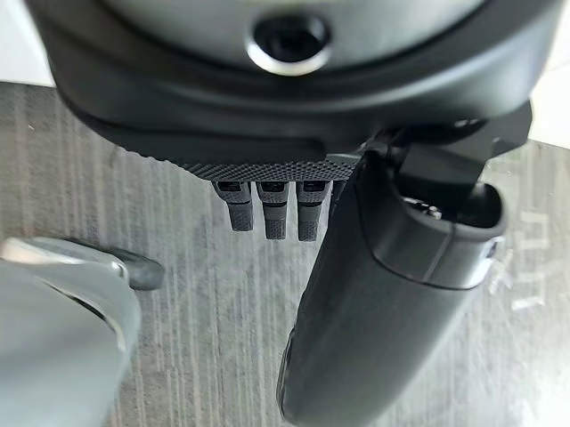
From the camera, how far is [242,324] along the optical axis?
2.021 feet

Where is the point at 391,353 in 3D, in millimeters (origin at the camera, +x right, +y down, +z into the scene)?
(25, 35, 73)

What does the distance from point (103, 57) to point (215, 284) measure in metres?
0.586

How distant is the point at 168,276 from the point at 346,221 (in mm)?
564

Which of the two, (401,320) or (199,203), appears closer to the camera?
(401,320)

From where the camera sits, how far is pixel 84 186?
1.608 feet

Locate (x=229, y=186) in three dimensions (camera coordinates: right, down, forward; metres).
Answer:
(-0.036, -0.020, 0.143)

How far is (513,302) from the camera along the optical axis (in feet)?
3.636

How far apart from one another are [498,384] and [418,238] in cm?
146.5

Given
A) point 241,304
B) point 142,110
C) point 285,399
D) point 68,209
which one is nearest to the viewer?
point 142,110

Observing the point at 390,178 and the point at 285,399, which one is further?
the point at 285,399

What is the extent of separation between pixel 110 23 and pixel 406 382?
10.2 cm

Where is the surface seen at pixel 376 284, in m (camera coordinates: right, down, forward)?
(0.018, 0.014, 0.063)

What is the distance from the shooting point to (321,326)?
0.246 ft

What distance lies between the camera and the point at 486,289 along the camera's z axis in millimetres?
1005

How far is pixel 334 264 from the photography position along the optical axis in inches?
2.64

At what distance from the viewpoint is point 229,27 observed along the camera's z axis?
4.0 cm

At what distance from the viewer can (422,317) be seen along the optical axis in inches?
2.52

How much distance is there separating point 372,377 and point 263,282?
570mm

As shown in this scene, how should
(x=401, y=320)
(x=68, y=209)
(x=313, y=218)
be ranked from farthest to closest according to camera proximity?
1. (x=68, y=209)
2. (x=313, y=218)
3. (x=401, y=320)

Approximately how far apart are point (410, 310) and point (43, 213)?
625 millimetres

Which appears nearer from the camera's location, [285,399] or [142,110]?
[142,110]

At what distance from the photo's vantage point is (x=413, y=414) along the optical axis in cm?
85.0
